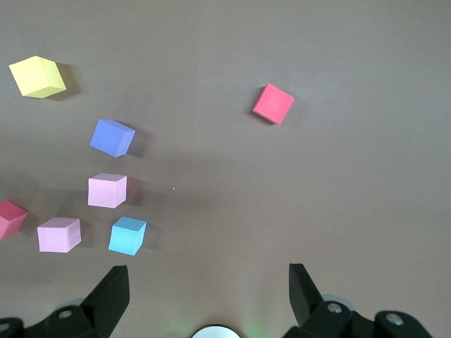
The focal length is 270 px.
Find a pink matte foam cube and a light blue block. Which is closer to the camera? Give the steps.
Pink matte foam cube: pixel (273, 105), depth ≈ 54.3 cm
Light blue block: pixel (127, 232), depth ≈ 59.9 cm
Depths: 54.3 < 59.9
Answer: pink matte foam cube
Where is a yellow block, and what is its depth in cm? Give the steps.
Pixel: (36, 74)
Edge pixels: (30, 58), (44, 97)
Size in the image = sqrt((44 - 30)^2 + (97 - 58)^2) = 41 px
Real size ≈ 8.1 cm
Depth = focal length * real size / size in the image = 270 * 8.1 / 41 = 53.3 cm
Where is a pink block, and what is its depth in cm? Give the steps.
Pixel: (58, 234)
Edge pixels: (59, 217), (59, 252)
Size in the image = 252 - 217 = 35 px
Real size ≈ 8.3 cm
Depth = focal length * real size / size in the image = 270 * 8.3 / 35 = 64.0 cm
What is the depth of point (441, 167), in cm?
61.4
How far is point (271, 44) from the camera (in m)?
0.574
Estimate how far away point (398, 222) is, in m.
0.641
